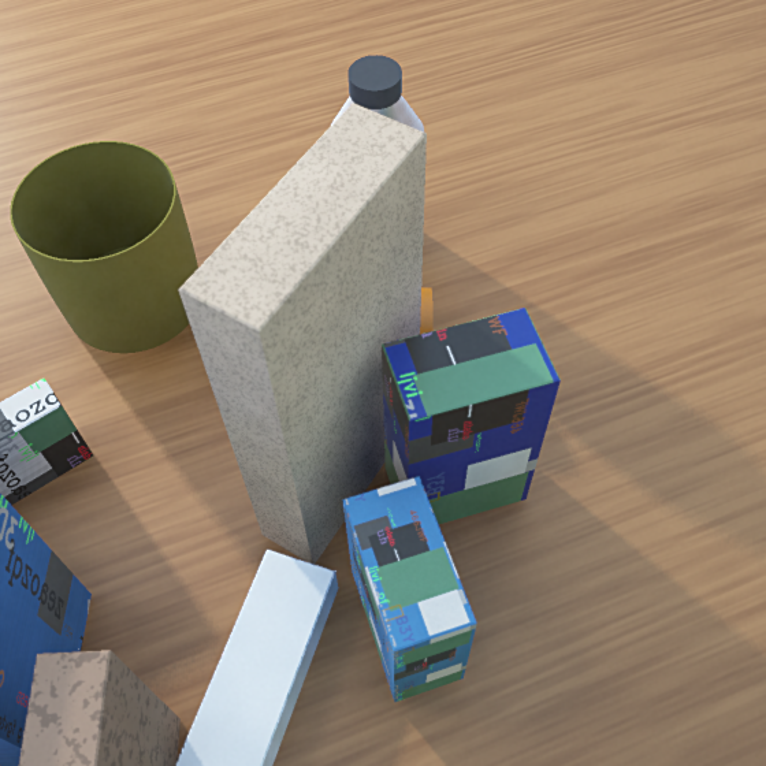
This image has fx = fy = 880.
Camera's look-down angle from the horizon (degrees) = 58 degrees
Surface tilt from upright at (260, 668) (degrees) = 90 degrees
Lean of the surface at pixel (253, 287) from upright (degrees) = 90 degrees
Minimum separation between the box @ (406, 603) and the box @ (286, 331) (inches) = 0.8 inches
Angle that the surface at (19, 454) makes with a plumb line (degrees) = 0 degrees
